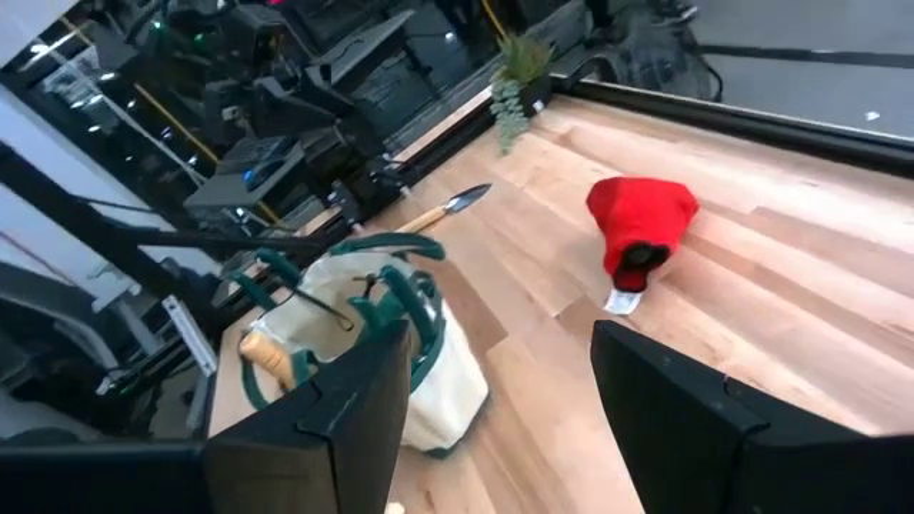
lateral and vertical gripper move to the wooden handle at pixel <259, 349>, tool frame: left: 16 centimeters; down: 12 centimeters
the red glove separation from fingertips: 33 centimeters
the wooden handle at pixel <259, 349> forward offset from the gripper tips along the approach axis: 19 centimeters
